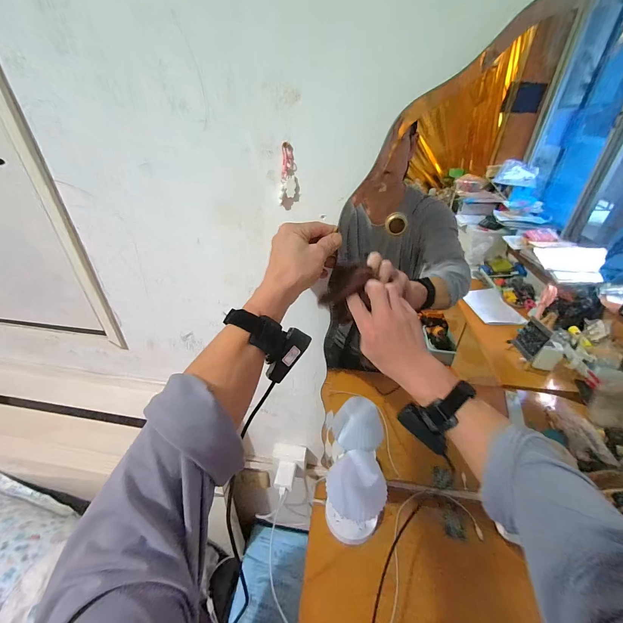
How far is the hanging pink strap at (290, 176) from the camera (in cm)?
40.5
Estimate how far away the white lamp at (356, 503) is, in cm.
66.8
